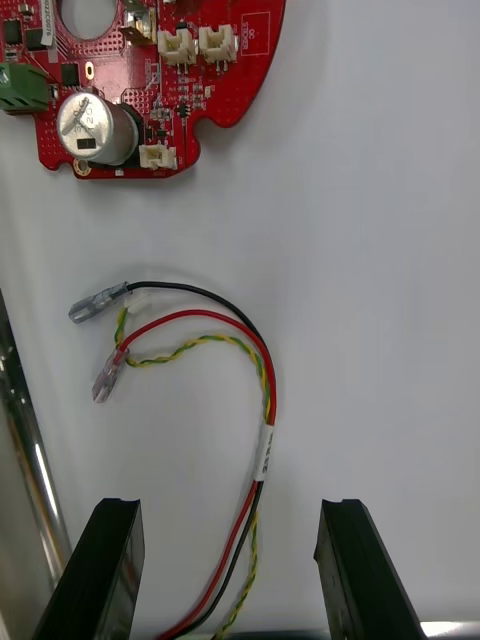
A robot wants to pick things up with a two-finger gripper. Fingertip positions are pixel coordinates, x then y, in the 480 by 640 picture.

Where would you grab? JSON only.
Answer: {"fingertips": [[107, 207], [152, 72]]}

